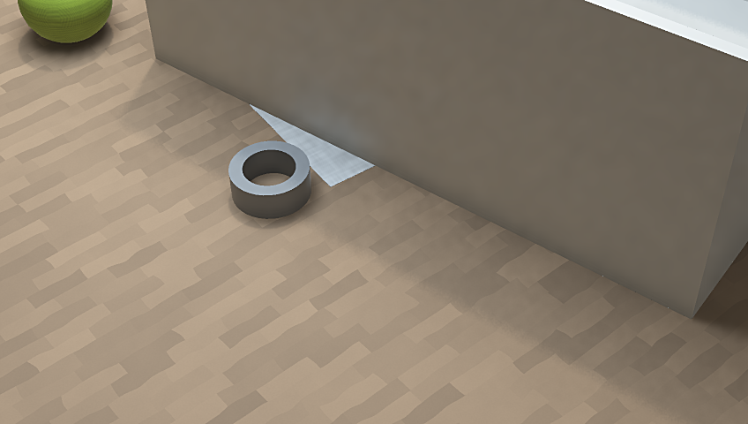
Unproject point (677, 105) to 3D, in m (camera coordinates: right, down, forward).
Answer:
(0.143, -0.050, 0.553)

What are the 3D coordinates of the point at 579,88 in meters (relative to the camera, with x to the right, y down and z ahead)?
(0.102, -0.061, 0.585)

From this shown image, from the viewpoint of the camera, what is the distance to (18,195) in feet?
2.33

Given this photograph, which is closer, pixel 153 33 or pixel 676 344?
pixel 676 344

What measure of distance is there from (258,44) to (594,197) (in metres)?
0.23

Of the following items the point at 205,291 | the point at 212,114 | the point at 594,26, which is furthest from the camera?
the point at 212,114

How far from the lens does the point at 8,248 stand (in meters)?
0.68

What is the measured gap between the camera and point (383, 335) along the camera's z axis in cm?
62.8

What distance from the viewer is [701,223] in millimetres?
587

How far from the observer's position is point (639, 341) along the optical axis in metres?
0.62

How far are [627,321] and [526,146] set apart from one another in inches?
4.27

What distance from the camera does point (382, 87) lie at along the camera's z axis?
678 millimetres

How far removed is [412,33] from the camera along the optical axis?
2.086 ft

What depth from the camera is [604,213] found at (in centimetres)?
62.5

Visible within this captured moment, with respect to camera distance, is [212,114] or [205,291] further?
[212,114]

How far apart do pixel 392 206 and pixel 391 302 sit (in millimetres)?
76

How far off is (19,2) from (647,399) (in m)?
0.49

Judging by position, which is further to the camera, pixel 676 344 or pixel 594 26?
pixel 676 344

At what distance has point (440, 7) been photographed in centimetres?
61.2

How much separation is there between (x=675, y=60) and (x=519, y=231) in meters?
0.17

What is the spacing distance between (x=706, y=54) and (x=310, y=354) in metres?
0.25

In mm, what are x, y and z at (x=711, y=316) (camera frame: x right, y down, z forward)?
(182, 56, 633)

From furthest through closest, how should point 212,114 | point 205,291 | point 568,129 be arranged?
1. point 212,114
2. point 205,291
3. point 568,129
